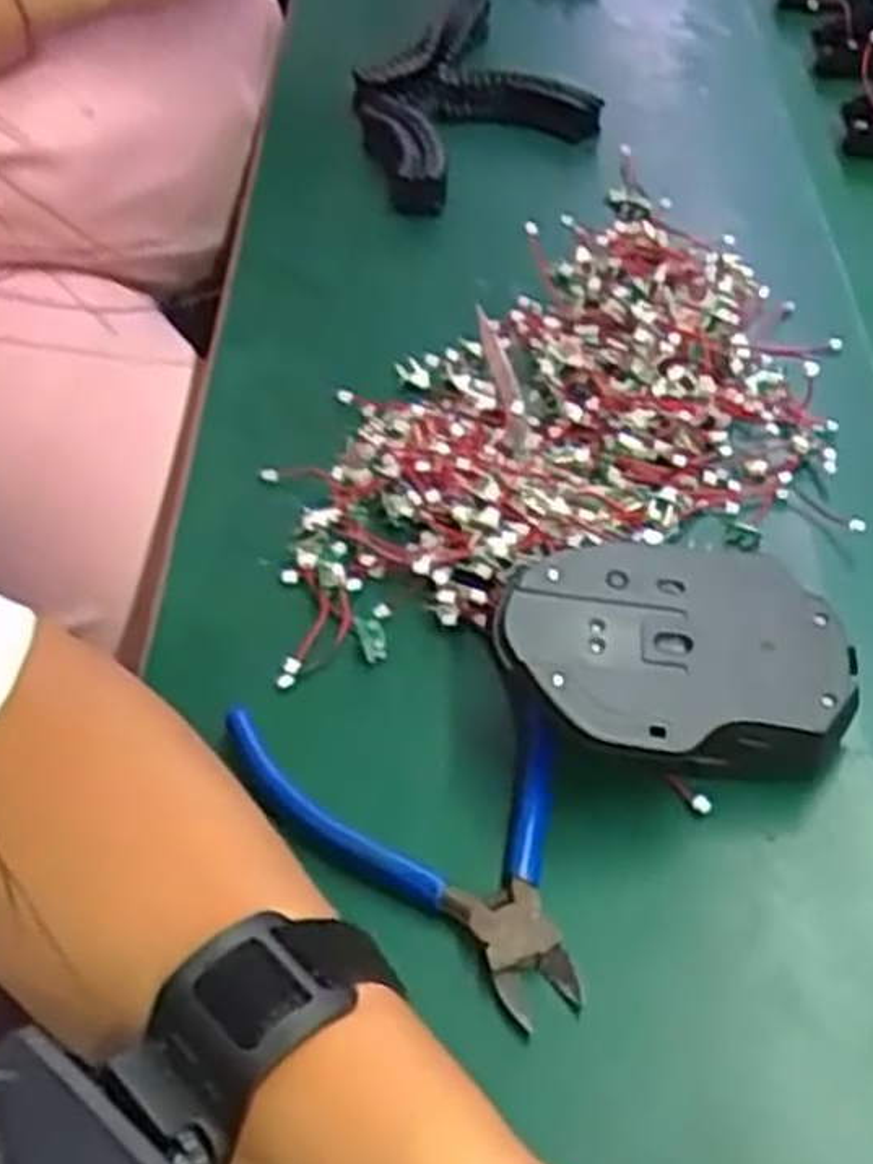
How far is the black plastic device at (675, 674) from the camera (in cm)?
40.0
